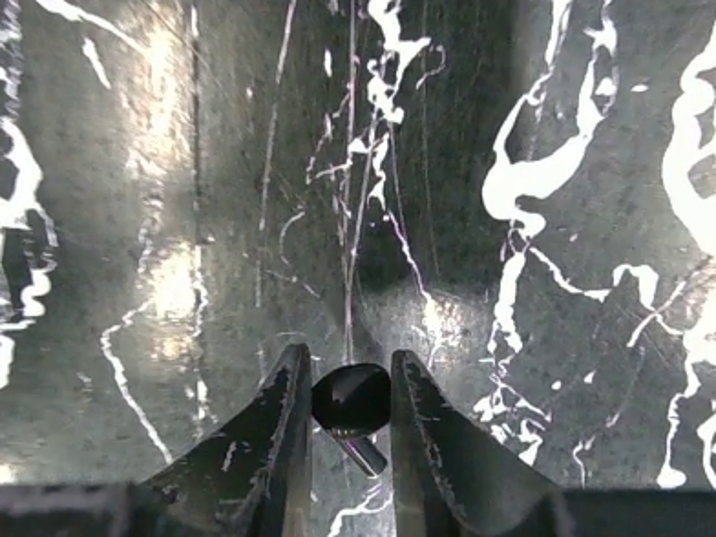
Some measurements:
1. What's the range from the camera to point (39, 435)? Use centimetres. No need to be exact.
roughly 20 cm
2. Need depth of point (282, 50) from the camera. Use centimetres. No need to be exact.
roughly 16 cm
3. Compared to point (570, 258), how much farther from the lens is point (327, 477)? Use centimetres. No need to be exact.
roughly 3 cm
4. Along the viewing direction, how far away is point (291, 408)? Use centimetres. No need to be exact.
roughly 11 cm
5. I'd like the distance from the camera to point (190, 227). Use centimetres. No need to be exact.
roughly 17 cm
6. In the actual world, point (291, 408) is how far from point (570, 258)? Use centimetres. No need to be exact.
roughly 9 cm
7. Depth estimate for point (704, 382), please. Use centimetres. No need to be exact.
roughly 18 cm
